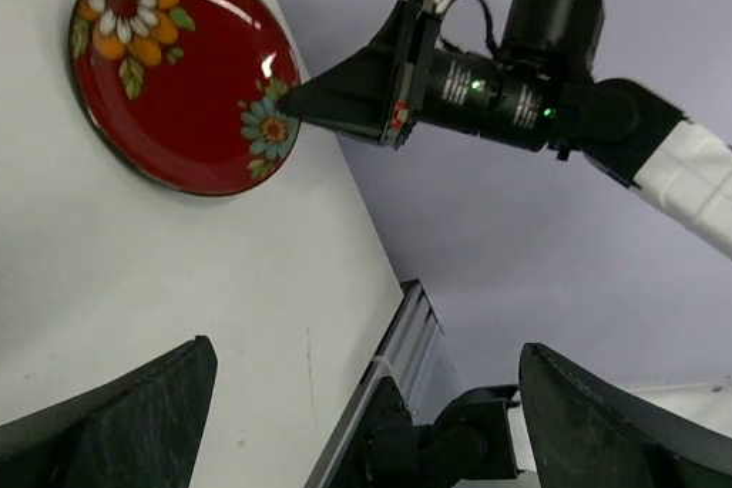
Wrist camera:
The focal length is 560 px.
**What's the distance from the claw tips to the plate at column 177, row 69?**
31.0 centimetres

